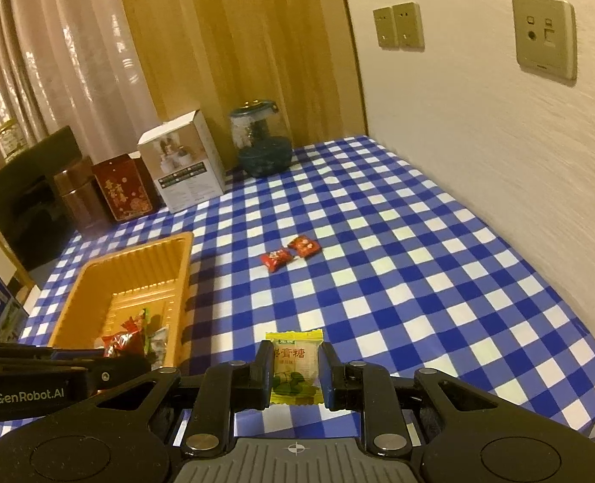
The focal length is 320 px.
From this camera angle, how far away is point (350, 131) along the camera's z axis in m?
0.831

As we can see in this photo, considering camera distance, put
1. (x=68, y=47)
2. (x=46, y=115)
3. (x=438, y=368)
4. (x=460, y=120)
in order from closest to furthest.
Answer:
(x=438, y=368) < (x=460, y=120) < (x=68, y=47) < (x=46, y=115)

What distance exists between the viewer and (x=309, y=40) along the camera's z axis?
0.674m

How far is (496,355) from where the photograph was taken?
26.8 centimetres

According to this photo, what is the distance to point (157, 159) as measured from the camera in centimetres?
62.6

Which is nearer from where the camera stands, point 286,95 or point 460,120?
point 460,120

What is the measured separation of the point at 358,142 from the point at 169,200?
19.14 inches

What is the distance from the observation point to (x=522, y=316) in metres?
0.294

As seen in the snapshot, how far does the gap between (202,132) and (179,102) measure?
0.128 m

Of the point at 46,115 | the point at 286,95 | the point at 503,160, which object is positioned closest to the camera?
the point at 503,160

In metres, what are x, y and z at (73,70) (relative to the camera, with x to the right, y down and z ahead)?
(-1.132, -0.919, 1.172)

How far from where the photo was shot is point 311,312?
378 millimetres

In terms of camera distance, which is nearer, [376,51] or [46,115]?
[376,51]

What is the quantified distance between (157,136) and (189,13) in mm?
320

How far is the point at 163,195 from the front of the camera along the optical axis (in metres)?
0.677

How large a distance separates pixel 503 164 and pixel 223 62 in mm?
631

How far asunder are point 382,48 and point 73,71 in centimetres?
152.6

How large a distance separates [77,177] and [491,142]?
830 mm

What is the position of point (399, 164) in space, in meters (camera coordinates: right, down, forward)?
(0.217, -0.169, 0.651)

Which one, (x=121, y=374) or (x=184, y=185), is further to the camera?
(x=184, y=185)

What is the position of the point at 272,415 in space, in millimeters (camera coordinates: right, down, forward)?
(-24, 167, 276)

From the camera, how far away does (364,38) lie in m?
0.638

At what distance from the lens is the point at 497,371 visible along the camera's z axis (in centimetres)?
25.3
